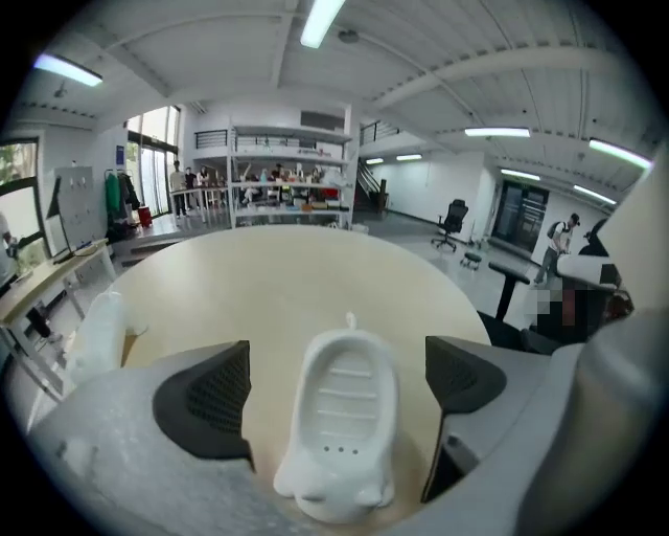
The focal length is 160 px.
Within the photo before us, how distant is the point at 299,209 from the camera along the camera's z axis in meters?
2.302

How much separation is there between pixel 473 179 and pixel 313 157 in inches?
171.58

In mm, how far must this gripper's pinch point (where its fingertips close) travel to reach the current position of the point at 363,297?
254

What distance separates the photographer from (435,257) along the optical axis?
9.135ft

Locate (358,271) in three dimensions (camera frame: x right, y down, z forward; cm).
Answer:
(6.4, 2.4, 45.6)

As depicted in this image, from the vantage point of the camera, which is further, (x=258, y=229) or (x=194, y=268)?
(x=258, y=229)

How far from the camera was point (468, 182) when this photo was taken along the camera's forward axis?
336.2cm

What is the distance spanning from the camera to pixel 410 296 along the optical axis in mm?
364

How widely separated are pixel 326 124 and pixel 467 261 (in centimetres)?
739.0

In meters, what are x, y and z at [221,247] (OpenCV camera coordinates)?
(-0.442, -0.062, 0.525)

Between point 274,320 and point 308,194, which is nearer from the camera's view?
point 274,320

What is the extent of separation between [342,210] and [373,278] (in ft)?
7.690

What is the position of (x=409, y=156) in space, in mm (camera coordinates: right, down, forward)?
(2531, -3711, 4543)

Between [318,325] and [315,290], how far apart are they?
10.3cm

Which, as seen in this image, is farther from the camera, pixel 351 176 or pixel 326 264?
pixel 351 176

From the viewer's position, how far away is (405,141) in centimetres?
387.7

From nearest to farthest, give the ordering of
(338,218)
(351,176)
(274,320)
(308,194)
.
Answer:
(274,320) → (351,176) → (338,218) → (308,194)

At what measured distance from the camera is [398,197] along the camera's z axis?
18.352ft

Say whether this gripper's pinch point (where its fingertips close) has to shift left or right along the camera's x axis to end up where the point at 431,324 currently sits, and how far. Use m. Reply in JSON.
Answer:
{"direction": "right", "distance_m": 0.190}

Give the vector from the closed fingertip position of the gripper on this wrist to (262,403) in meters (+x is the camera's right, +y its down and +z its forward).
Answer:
(-0.104, 0.131, 0.045)

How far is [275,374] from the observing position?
19.2 centimetres

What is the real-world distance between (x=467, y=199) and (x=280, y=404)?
547.0 centimetres

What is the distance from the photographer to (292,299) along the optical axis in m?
0.332

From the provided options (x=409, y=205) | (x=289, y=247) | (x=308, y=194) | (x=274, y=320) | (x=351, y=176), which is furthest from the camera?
(x=409, y=205)

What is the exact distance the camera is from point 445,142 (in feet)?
9.940

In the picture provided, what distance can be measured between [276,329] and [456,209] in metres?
4.268

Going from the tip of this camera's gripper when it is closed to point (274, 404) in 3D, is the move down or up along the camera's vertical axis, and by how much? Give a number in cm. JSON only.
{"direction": "down", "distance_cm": 13.1}
